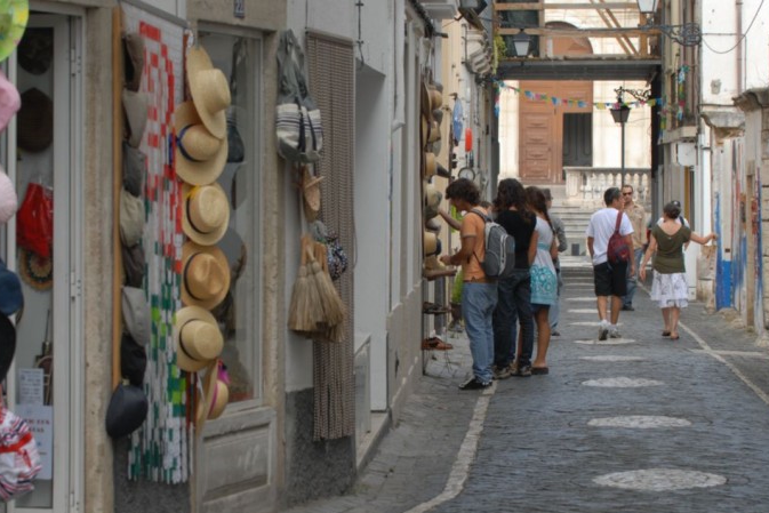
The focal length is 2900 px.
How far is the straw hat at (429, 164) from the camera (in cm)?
2948.3
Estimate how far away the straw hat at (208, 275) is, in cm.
1430.6
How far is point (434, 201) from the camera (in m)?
29.69
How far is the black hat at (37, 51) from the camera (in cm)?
1285.9
